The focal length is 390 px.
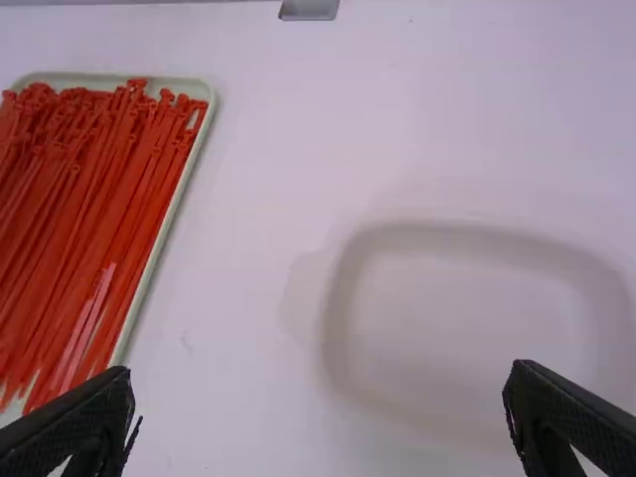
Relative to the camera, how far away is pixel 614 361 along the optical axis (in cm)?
23.0

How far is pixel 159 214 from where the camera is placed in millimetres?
346

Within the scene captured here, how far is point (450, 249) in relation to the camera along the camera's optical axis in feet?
0.932

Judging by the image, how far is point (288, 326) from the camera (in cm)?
29.6

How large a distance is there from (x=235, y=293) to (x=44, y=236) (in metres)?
0.200

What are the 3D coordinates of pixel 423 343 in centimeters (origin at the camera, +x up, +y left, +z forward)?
(-7.0, -7.3, 27.1)

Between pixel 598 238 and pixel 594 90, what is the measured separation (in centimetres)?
13.6

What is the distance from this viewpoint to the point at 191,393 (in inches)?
11.43

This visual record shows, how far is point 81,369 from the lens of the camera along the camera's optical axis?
0.307m

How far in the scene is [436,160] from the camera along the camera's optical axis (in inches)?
12.80

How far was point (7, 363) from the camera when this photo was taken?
1.049ft

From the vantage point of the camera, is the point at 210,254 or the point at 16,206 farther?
the point at 16,206

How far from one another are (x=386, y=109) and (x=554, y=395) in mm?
317

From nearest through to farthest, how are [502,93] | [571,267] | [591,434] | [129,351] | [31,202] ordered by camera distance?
[591,434]
[571,267]
[129,351]
[502,93]
[31,202]

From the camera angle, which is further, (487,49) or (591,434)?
(487,49)

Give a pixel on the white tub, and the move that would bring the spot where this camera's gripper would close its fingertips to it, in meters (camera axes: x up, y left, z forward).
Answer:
[457,318], offset (-0.018, -0.097, 0.178)

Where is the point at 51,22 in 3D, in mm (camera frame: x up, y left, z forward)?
(285, 346, 498)

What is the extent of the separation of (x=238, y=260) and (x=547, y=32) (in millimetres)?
348
